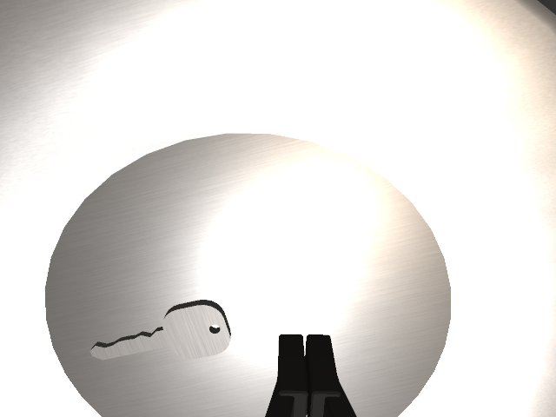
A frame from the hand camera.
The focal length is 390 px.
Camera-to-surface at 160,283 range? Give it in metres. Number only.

0.139

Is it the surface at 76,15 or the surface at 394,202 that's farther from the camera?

surface at 394,202

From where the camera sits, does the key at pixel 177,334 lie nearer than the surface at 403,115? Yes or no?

no

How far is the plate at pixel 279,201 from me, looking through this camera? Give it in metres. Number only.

0.129

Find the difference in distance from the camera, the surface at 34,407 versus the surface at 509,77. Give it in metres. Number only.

0.051

